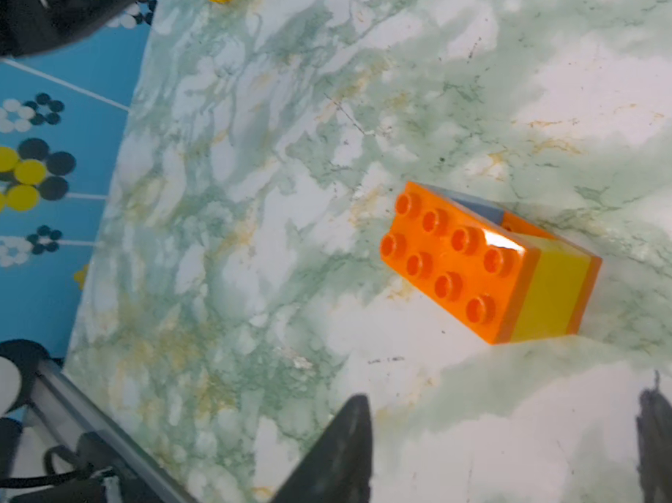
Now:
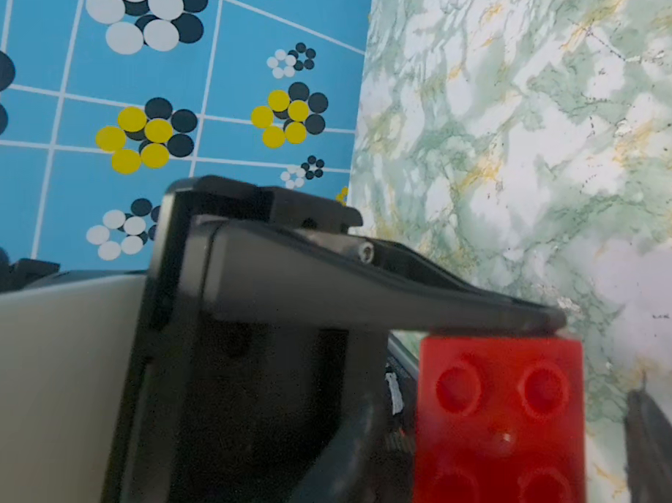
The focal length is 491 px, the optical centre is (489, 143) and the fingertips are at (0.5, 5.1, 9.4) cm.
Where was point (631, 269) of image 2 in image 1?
[356, 321]
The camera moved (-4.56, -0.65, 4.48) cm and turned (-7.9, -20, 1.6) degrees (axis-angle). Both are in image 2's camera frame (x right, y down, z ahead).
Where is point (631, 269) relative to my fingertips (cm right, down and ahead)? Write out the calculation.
Same point in image 1: (356, 321)
Lens distortion: small
Corrected for the turn = (356, 321) rotated by (7.9, 20, -1.6) degrees = (536, 244)
Parallax in x = 536 - 631 = -95 px
Pixels from centre = 536 - 489 = 47 px
Depth = (focal length * move right - pixels from centre * move ahead) / parallax = (491 * (-4.56) - 47 * 4.48) / (-95) = (-2238.96 - 210.56) / (-95) = -2449.52 / (-95) = 25.8 cm
Right of the camera ≈ 7.4 cm
Down from the camera ≈ 6.2 cm
Offset = (right, down, depth) - fingertips = (7.4, 6.2, 25.8) - (0.5, 5.1, 9.4) = (6.9, 1.1, 16.4) cm
If I closed now, would that point be between the fingertips? no
